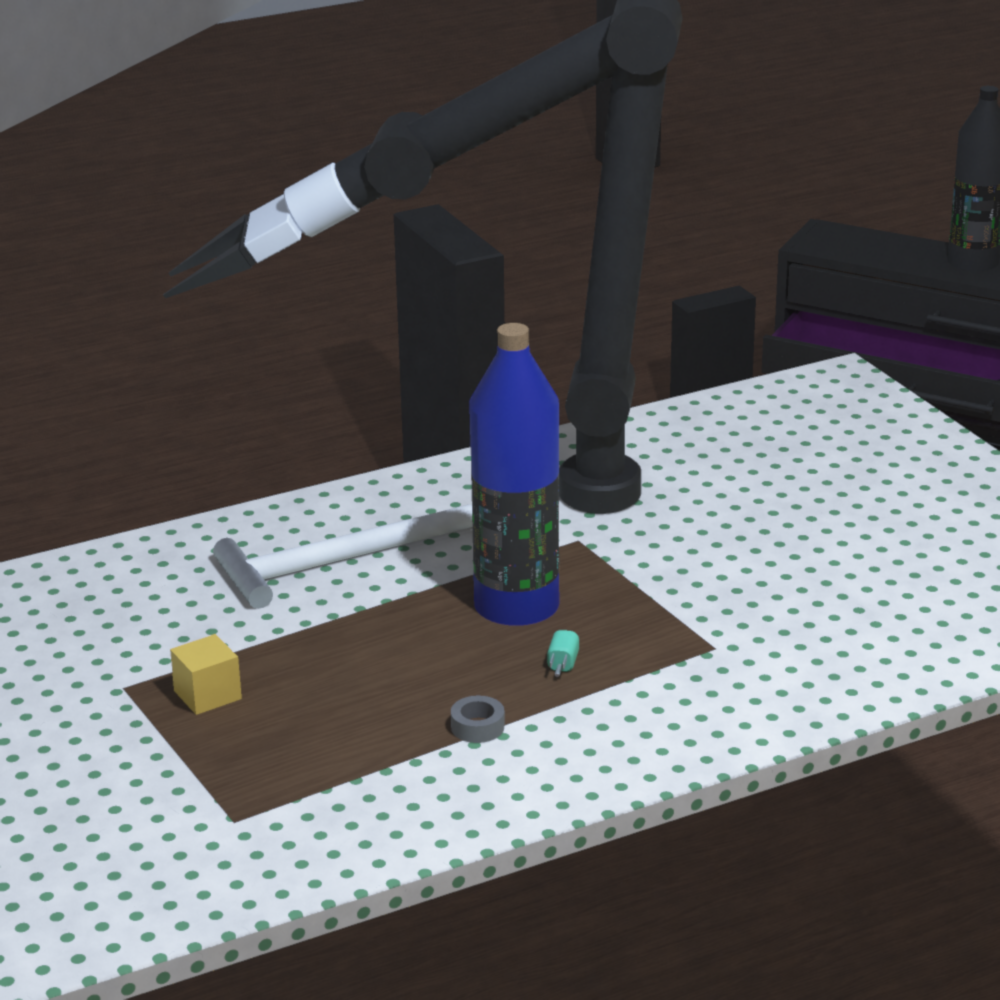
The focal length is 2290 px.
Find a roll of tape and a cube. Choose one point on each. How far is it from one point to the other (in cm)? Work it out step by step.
Roll of tape: at (479, 727), depth ≈ 213.9 cm
Cube: at (205, 674), depth ≈ 218.1 cm
Offset in the image plane ≈ 26.6 cm
Depth offset = 218.1 - 213.9 = 4.2 cm
Straight-line distance = sqrt(offset in the image plane^2 + depth offset^2) = sqrt(26.6^2 + 4.2^2) = 26.9 cm
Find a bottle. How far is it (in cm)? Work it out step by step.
Position in the image: (515, 486)
Opposite edges: (471, 474), (558, 474)
Apparent span = 558 - 471 = 87 px
Physical span ≈ 8.6 cm
Depth = focal length * physical span / apparent span = 2290 * 8.6 / 87 = 226.4 cm
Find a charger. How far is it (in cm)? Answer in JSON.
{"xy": [563, 651], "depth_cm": 223.6}
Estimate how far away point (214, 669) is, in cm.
218.5
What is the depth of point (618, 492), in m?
2.510
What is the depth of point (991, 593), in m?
2.367
